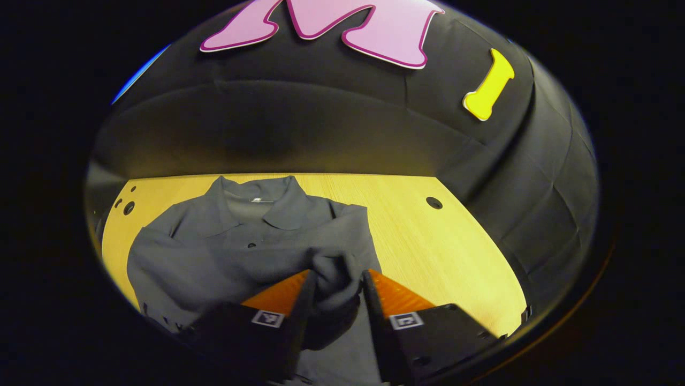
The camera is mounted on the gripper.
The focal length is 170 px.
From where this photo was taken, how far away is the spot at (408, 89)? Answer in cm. Approx. 22.7 cm
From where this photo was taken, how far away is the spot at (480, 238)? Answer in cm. Approx. 33.8 cm
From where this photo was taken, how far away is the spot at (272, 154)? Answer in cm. Approx. 31.6 cm
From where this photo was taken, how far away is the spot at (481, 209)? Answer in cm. Approx. 48.5 cm
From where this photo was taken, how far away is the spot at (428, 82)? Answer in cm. Approx. 21.3 cm
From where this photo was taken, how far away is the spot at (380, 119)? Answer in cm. Approx. 28.7 cm
